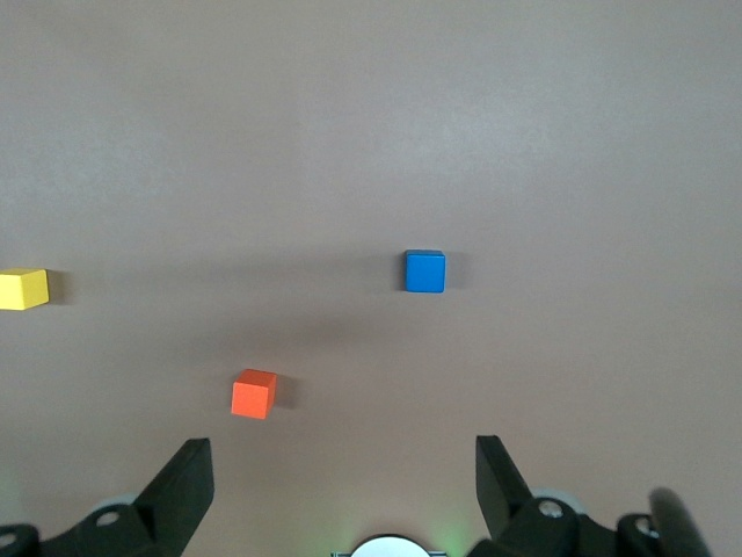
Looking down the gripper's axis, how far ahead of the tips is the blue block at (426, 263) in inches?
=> 16.6 in
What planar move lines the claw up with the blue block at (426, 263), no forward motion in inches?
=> Right by 3.2 in, then up by 1.3 in
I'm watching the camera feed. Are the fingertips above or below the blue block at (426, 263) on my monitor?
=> Below
